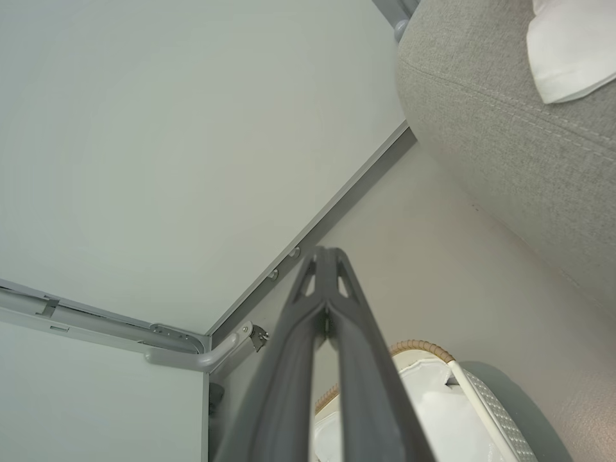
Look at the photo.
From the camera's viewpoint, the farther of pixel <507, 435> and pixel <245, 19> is pixel <245, 19>.
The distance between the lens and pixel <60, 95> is 0.512 m.
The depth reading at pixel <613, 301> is 0.201 m.
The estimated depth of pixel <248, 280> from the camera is 0.847 m.
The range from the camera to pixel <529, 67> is 0.192 m.
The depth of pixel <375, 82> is 0.613 m.
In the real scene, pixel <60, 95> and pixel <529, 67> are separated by 0.646 m, point to point.
